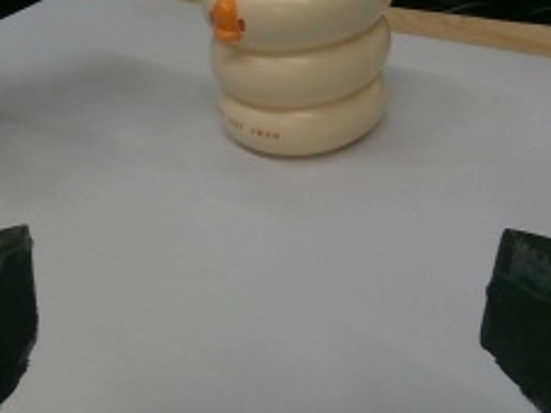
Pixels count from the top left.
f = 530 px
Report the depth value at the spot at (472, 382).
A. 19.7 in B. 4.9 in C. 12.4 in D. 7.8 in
D
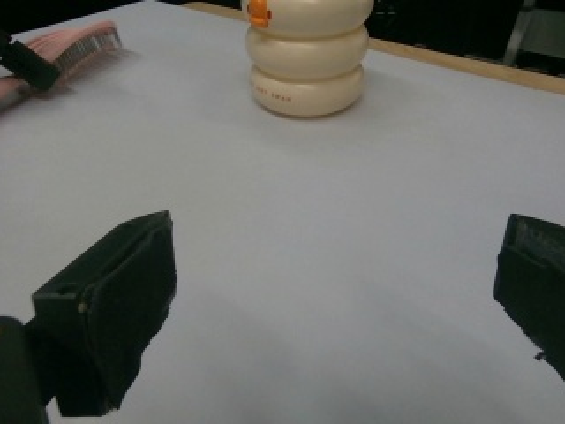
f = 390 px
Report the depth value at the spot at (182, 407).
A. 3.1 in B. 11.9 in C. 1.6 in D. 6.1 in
D
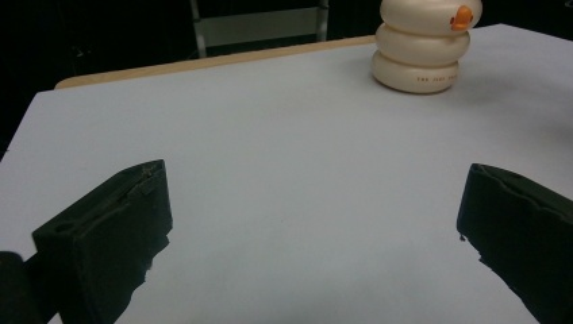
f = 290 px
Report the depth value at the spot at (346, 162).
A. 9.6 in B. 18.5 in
A
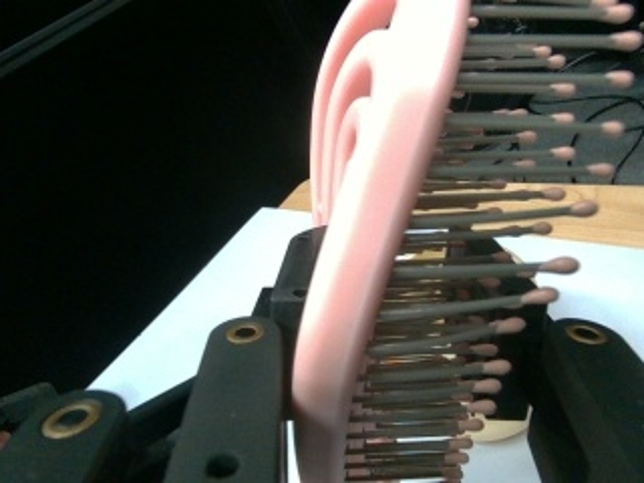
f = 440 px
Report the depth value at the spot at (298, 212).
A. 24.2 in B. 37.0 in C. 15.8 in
A
